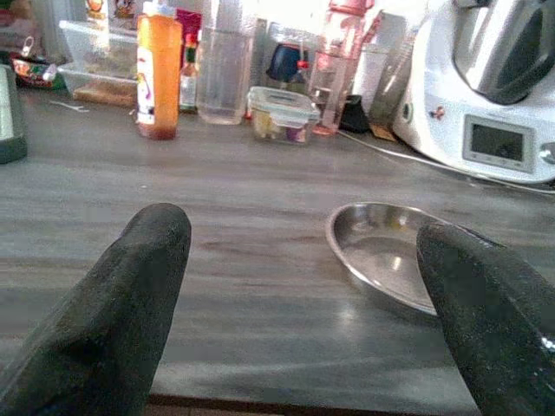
### So how far away from us is the spot at pixel (444, 175) in this picture? Reply in plain English.
About 22.8 in.

### Camera distance of the appliance seen at (486, 87)? Reply in plain English.
It's roughly 23.4 in from the lens.

### Judging from the image, how far is the orange bottle seen at (159, 74) from the appliance seen at (486, 87)? Reply in plain English.
roughly 20.8 in

### Could you figure out which of the spot at pixel (280, 223) and the orange bottle seen at (159, 74) is farther away? Reply in plain English.
The orange bottle seen at (159, 74), it's more distant.

### In this picture, how far from the camera is the spot at pixel (231, 281)? Reply in plain English.
About 10.0 in.

### I need to know which of the spot at pixel (486, 127) and the plate seen at (385, 255) is farther from the camera. Reply in plain English.
the spot at pixel (486, 127)

